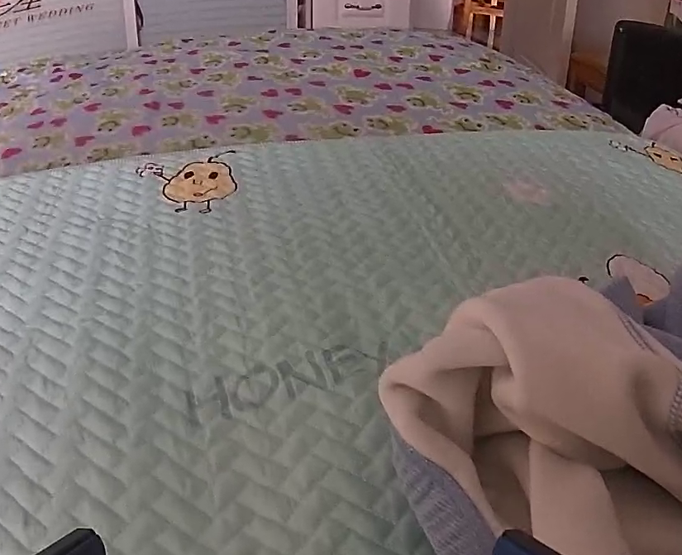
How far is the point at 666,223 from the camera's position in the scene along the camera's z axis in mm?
556

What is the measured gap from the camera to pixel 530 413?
0.201 metres

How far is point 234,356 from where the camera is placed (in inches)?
14.36

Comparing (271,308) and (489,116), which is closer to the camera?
(271,308)

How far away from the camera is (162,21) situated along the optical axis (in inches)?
78.56

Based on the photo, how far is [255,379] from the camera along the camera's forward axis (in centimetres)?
34.8

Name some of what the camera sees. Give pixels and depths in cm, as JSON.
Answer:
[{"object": "mint quilt", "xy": [140, 319], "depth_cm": 39.8}]

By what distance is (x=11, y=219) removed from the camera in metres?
0.530

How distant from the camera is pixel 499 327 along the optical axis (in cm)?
21.7

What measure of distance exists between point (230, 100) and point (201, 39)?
1.546 feet

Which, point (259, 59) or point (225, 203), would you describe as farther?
point (259, 59)

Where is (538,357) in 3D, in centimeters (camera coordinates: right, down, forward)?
(6.8, 2.6, 20.1)

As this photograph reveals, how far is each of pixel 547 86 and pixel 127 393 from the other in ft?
2.863

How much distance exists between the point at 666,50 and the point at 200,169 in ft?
4.484

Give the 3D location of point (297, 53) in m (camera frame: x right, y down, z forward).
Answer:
(-0.073, -0.411, 1.070)

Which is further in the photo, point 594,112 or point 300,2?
point 300,2

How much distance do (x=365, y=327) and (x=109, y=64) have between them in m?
0.924

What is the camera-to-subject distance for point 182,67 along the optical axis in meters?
1.006
